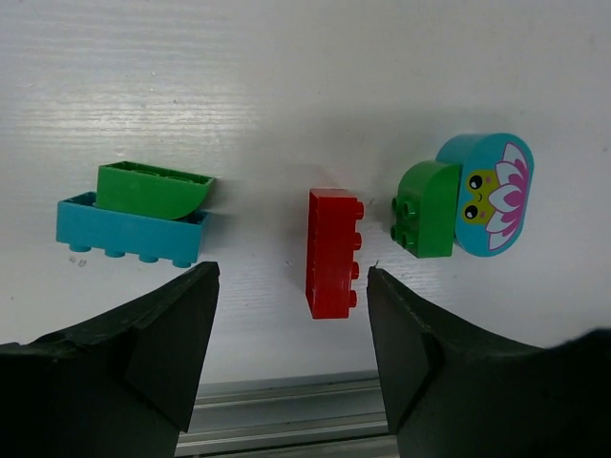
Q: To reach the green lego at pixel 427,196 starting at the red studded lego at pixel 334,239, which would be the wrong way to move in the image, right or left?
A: left
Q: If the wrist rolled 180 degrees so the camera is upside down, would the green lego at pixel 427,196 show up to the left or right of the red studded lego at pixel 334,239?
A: left
